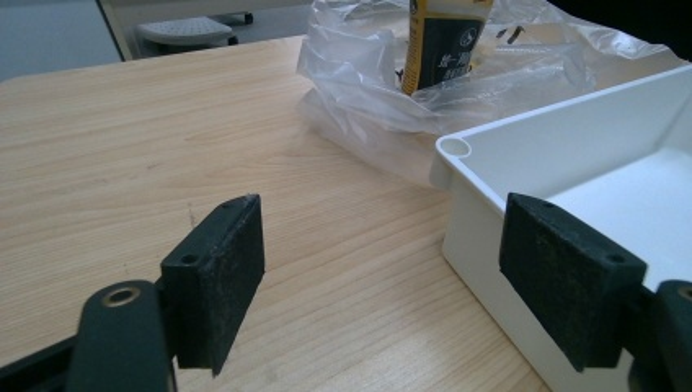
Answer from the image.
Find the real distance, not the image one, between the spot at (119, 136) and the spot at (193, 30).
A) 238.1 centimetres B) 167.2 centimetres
B)
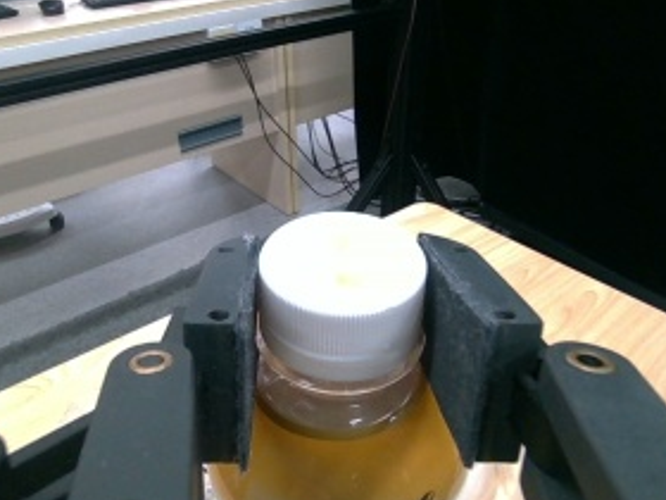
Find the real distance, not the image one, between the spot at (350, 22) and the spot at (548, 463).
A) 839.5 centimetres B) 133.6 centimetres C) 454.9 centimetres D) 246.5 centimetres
B)
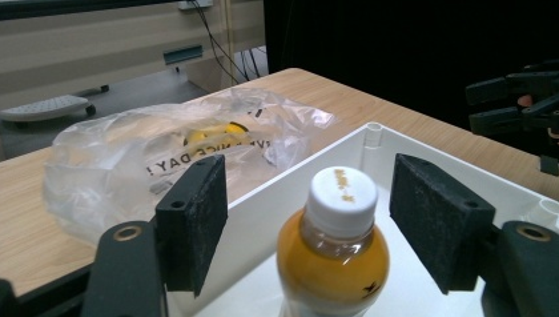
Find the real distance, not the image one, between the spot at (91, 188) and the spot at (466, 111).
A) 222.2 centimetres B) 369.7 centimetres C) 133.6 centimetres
C)
